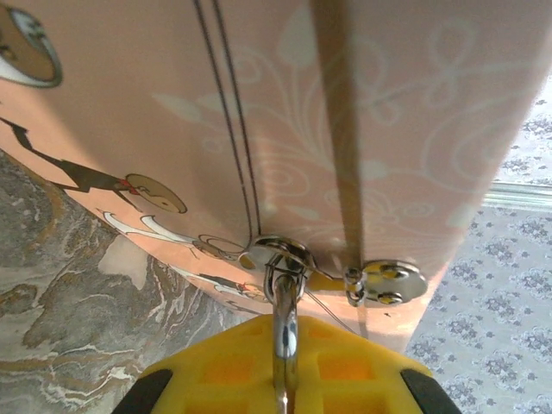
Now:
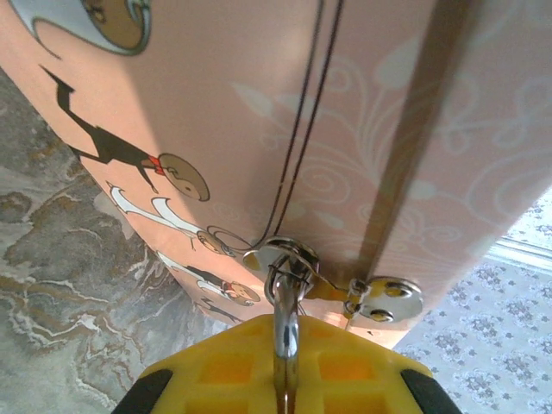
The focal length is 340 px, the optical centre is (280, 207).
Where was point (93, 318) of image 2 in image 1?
[123, 369]
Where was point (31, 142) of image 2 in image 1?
[23, 237]
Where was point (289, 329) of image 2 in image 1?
moved
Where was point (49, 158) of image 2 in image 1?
[44, 244]
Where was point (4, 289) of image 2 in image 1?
[30, 370]
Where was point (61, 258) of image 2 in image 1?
[78, 326]
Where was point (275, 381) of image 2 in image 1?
on the gripper
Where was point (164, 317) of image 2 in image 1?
hidden
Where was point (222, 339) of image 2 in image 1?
on the gripper
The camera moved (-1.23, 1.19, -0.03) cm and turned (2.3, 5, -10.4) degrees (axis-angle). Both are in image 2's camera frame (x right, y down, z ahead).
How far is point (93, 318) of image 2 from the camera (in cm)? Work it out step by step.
Match in image 1: (123, 369)
Lens distortion: small
With the camera's turn undone = (123, 369) rotated by (-2.3, -5, 10.4) degrees = (52, 358)
Parallax in x = 52 - 93 = -41 px
Pixels from centre = 52 - 280 = -228 px
Depth = (focal length * move right - pixels from centre * move ahead) / parallax = (340 * (-1.23) - (-228) * (-0.03)) / (-41) = (-418.2 - 6.84) / (-41) = -425.04 / (-41) = 10.4 cm
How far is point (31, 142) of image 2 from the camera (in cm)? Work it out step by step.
Match in image 1: (23, 237)
Lens distortion: small
With the camera's turn undone = (23, 237) rotated by (-2.3, -5, 10.4) degrees = (-30, 200)
Parallax in x = -30 - 31 = -61 px
Pixels from centre = -30 - 280 = -310 px
Depth = (focal length * move right - pixels from centre * move ahead) / parallax = (340 * (-1.23) - (-310) * (-0.03)) / (-61) = (-418.2 - 9.3) / (-61) = -427.5 / (-61) = 7.0 cm
